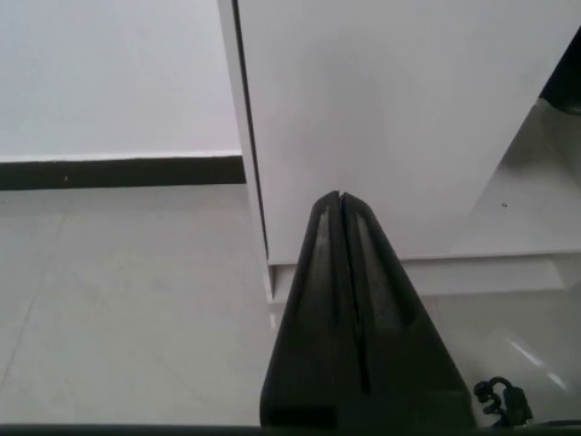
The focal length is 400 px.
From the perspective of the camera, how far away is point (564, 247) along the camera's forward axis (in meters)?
0.573

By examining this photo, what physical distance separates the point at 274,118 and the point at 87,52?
0.432 meters

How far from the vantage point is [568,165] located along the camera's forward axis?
65.6 cm

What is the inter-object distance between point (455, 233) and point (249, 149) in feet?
1.027

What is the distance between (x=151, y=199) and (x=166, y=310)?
250 millimetres

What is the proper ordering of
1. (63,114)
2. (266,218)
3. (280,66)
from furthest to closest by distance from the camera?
1. (63,114)
2. (266,218)
3. (280,66)

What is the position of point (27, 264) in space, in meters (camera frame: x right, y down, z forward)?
(-0.487, 0.087, 0.745)

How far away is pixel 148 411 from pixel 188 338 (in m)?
0.120

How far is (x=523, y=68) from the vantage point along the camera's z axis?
331 millimetres

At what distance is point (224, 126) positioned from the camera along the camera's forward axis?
74.3 cm

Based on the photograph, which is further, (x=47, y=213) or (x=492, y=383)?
(x=47, y=213)

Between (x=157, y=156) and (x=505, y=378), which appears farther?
(x=157, y=156)

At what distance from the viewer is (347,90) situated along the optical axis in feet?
1.128

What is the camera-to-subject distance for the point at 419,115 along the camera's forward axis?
369 mm

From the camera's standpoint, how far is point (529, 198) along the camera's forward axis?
622 mm

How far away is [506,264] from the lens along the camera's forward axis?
0.702 meters

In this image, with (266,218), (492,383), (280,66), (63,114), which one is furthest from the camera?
(63,114)

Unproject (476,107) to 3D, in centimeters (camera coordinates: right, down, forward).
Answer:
(17.3, -10.3, 36.1)

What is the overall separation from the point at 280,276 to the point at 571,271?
518 mm

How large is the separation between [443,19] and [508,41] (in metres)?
0.062

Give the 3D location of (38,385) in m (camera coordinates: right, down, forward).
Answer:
(-0.393, 0.262, 0.624)

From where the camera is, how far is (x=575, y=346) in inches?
25.35
